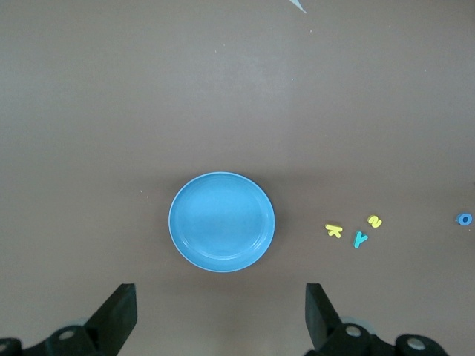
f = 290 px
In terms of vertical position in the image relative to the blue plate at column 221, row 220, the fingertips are further down.
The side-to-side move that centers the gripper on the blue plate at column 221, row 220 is 0.026 m to the left.
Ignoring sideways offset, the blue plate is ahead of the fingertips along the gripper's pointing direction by 0.391 m.
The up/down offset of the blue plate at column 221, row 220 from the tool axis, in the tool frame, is 0.048 m down.
